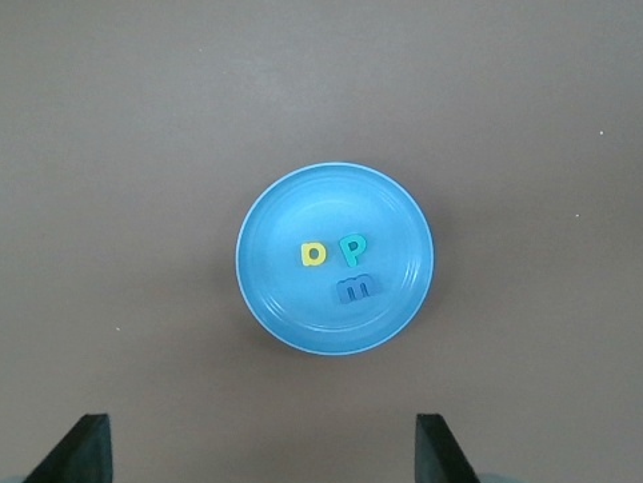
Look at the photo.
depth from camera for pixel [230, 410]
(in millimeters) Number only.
566
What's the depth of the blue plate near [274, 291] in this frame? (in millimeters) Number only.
535
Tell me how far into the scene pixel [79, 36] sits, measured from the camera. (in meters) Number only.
0.490
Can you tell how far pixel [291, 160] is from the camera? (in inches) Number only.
20.5
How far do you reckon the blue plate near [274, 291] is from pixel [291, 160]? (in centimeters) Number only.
13.5
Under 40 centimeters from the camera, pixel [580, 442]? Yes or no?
No
